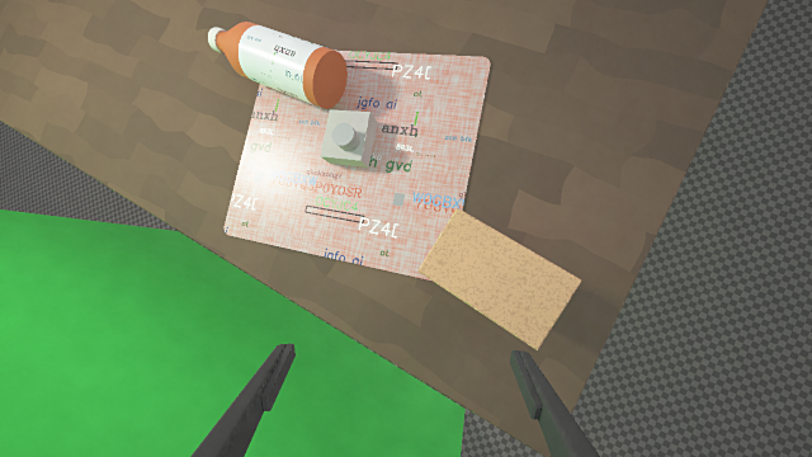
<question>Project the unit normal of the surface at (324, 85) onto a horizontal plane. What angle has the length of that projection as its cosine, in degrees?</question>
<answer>0 deg</answer>
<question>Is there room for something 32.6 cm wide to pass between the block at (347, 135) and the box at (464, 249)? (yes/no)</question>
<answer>No</answer>
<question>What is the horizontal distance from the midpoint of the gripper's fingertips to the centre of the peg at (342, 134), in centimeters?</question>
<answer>21.8 cm</answer>
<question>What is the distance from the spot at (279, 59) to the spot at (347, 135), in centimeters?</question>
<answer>12.4 cm</answer>
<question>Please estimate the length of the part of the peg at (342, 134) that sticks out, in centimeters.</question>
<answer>2.1 cm</answer>
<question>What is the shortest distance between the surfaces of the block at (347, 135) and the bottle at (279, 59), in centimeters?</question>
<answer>1.1 cm</answer>
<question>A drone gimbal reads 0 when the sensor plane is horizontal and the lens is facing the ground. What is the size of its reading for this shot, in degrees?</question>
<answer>15 deg</answer>
